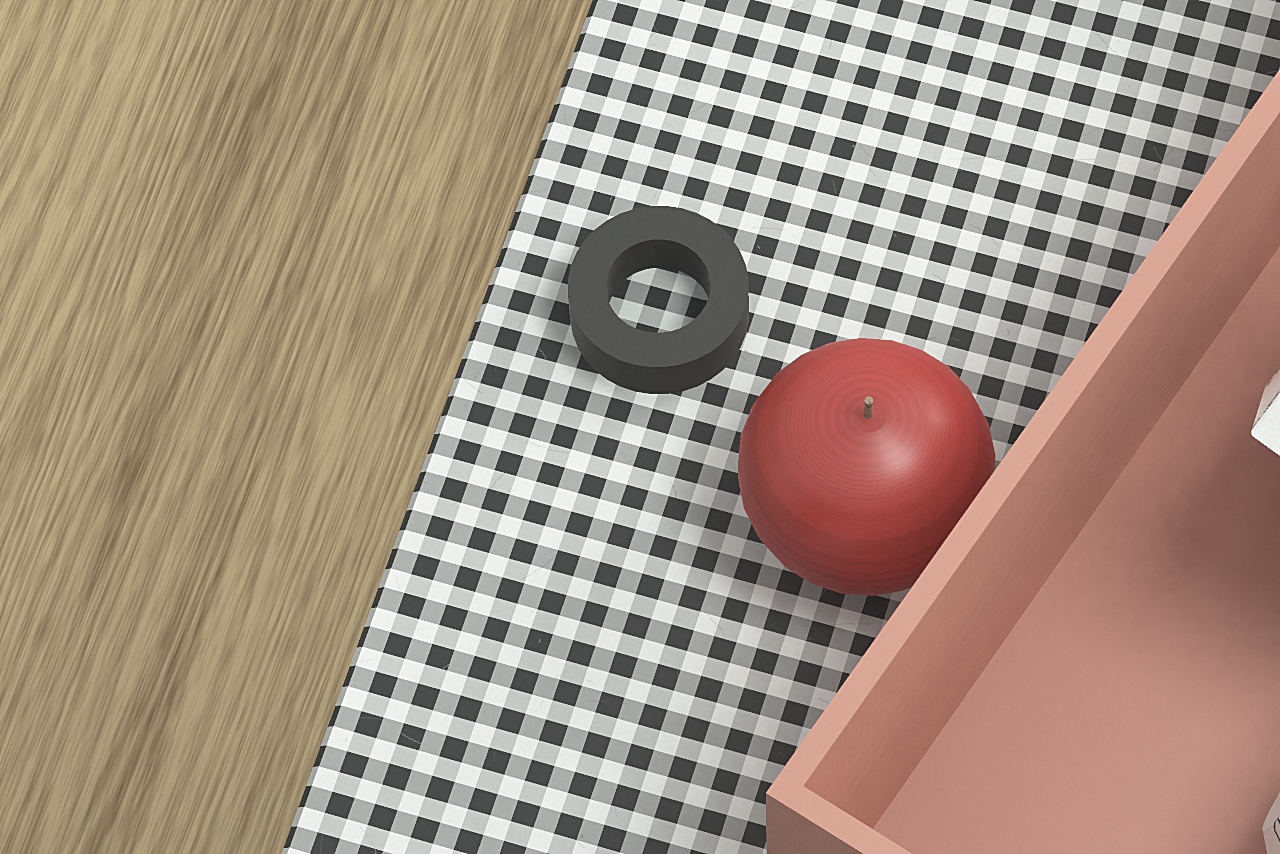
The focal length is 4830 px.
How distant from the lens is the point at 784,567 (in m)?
1.45

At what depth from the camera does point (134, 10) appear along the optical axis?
2.24 m

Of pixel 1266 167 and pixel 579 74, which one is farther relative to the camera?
pixel 579 74

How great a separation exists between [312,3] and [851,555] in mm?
897

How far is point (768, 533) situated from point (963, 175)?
0.519 ft

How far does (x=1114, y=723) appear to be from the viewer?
1426 mm

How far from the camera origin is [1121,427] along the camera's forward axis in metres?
1.42

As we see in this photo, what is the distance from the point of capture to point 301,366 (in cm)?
216.0

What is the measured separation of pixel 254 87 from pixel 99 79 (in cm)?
7.2

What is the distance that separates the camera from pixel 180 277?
7.155 feet

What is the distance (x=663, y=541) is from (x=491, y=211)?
0.75 metres

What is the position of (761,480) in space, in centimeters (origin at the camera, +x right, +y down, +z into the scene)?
(3.5, 1.6, 140.8)

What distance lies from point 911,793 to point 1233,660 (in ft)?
0.34

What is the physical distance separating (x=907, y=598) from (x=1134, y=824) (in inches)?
5.41

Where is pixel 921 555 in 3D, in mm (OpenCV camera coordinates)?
(82, 37, 1405)

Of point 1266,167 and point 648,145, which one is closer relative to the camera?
point 1266,167

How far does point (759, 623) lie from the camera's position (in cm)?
144.6

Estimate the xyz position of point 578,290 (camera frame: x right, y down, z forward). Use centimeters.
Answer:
(-1.9, -4.2, 147.4)

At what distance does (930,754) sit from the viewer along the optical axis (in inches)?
56.02

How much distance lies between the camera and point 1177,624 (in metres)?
1.44
